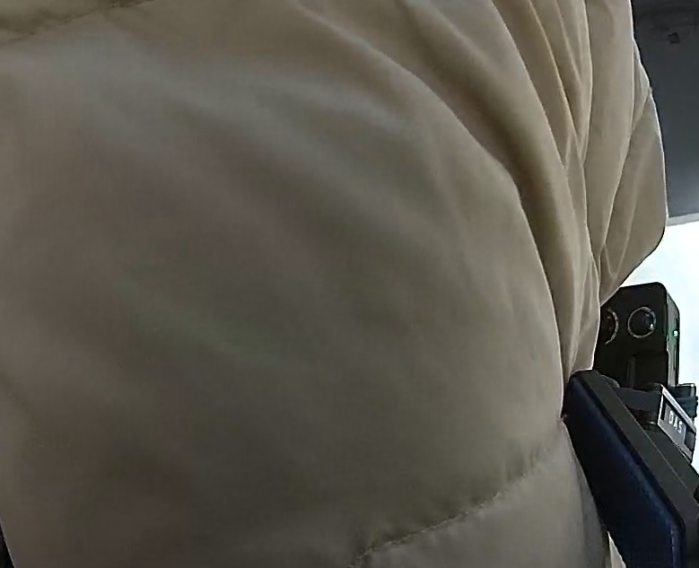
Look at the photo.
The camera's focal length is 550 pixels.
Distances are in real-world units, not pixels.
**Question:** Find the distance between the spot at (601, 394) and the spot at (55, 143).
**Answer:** 103 mm.

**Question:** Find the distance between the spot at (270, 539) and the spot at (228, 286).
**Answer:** 32 mm.

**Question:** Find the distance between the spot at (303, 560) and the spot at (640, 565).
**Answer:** 59 mm.

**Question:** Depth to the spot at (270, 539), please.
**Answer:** 63 mm.

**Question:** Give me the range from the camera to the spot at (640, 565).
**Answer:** 78 mm.

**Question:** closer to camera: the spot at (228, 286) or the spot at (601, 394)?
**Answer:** The spot at (228, 286).

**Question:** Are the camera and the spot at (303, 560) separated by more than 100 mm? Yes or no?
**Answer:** No.

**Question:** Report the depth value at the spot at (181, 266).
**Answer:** 61 mm.

